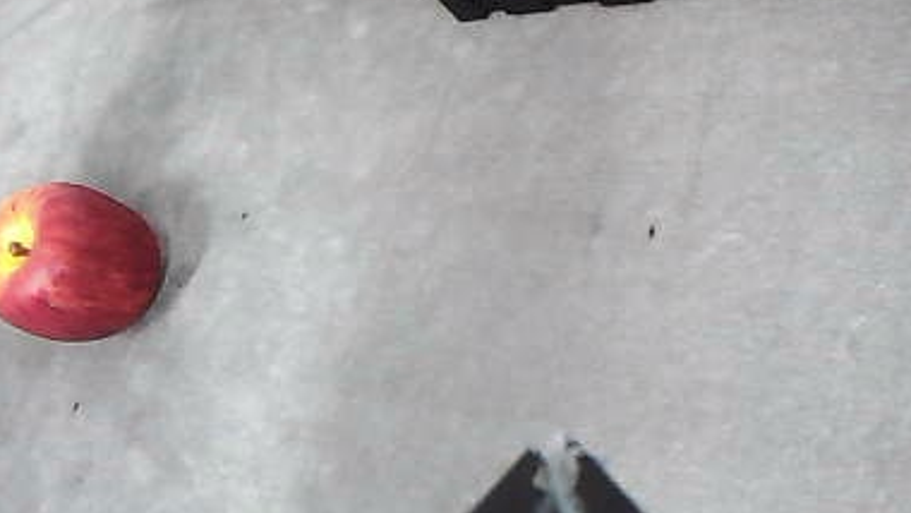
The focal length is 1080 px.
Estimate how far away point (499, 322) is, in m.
0.425
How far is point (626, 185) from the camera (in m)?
0.422
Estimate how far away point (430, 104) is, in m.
0.486
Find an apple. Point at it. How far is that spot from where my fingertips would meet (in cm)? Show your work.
Where the fingertips would meet: at (567, 473), depth ≈ 13.4 cm
Apple: at (73, 267), depth ≈ 47.7 cm
Ahead = object depth - fingertip depth = 47.7 - 13.4 = 34.3 cm
Right of the fingertips ≈ -21.7 cm
Down from the fingertips ≈ -2.5 cm
Distance = sqrt(ahead^2 + right^2 + down^2) = sqrt(34.3^2 + (-21.7)^2 + (-2.5)^2) = 40.7 cm
